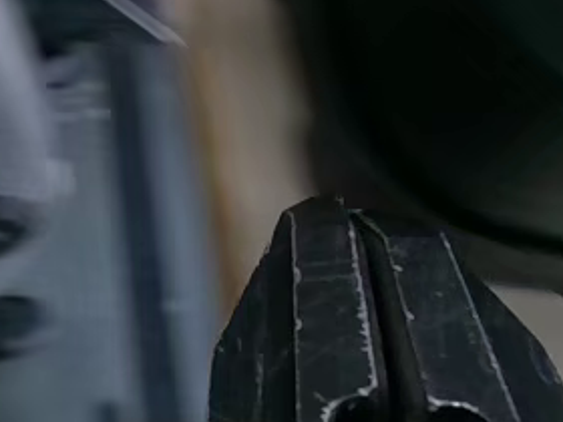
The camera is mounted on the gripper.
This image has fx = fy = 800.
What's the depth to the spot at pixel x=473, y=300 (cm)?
About 7.3 centimeters.
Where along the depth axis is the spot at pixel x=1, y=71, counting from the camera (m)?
About 0.440 meters.
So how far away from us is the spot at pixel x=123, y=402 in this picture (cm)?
About 83.9 centimeters.
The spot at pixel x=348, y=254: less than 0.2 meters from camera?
Yes.
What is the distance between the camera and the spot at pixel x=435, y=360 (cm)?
About 6.5 centimeters.
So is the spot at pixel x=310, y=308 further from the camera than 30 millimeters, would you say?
Yes.
